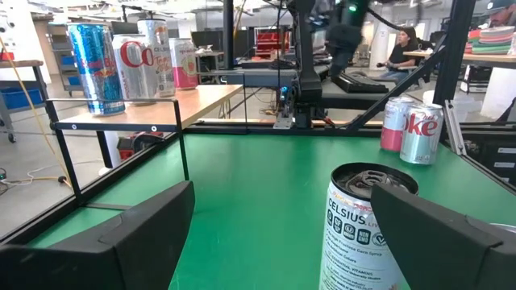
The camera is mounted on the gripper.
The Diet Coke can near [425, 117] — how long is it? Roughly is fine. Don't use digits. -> Twelve centimetres.
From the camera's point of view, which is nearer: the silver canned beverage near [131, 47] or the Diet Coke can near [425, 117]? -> The silver canned beverage.
